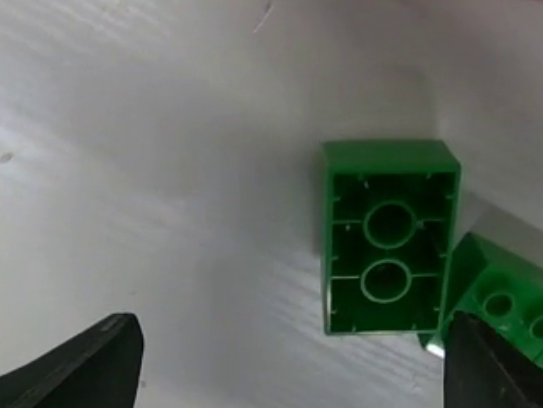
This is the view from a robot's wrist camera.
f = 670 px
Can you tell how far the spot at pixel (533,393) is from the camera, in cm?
Approximately 9.6 centimeters.
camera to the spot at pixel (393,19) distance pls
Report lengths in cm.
That's 16.3 centimeters.
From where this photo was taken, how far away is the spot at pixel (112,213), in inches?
Looks like 7.2 inches.
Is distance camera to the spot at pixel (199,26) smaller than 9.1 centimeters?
no
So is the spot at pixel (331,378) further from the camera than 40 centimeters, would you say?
no
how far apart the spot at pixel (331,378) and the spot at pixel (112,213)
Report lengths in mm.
They're about 85 millimeters apart.
